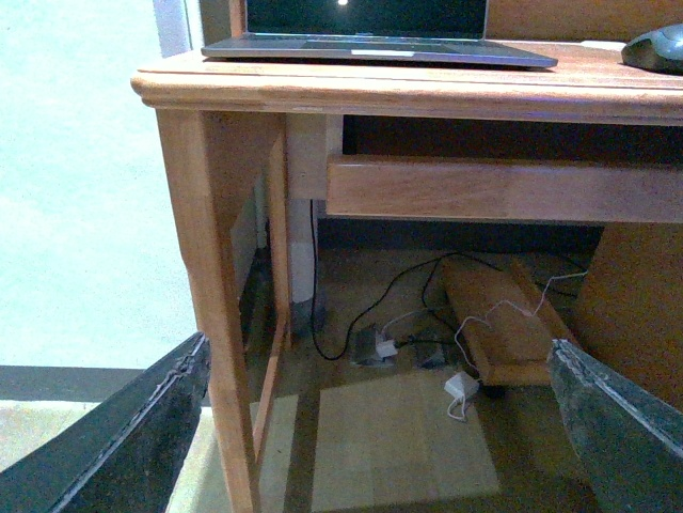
Operator: Based on this wrist cam shot, is the mouse left of where the TCP is now? Answer yes or no.
Robot: No
Operator: up or down in the picture so the gripper points at the mouse
Answer in a sentence.
Robot: Go up to aim at the mouse.
